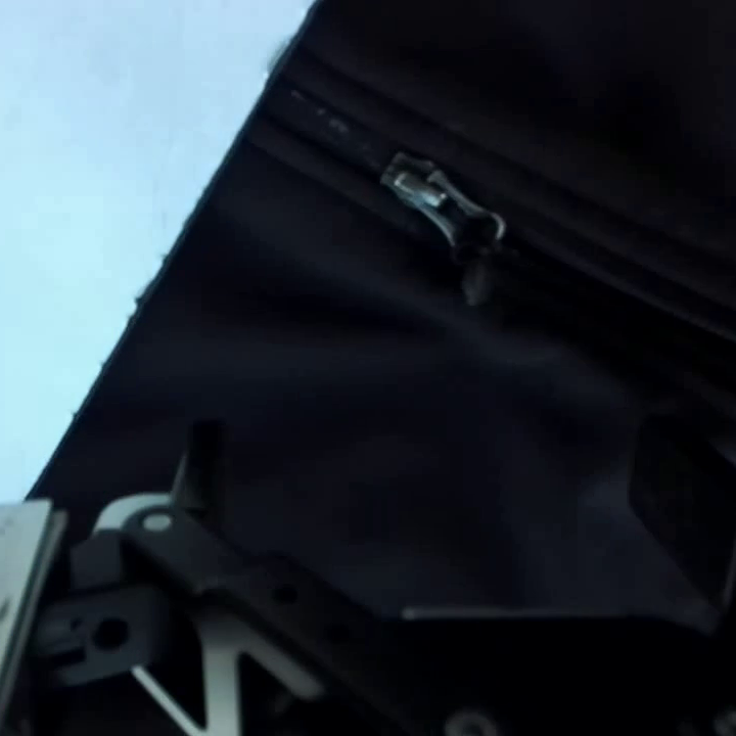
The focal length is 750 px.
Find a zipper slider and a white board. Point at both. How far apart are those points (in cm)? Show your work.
Zipper slider: at (474, 228), depth ≈ 16.4 cm
White board: at (6, 129), depth ≈ 17.1 cm
Offset across the image ≈ 10.8 cm
Depth offset = 17.1 - 16.4 = 0.7 cm
Total distance = √(offset across the image² + depth offset²) = √(10.8² + 0.7²) = 10.8 cm
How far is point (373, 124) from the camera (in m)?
0.159
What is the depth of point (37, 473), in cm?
20.3
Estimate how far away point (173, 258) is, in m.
0.179
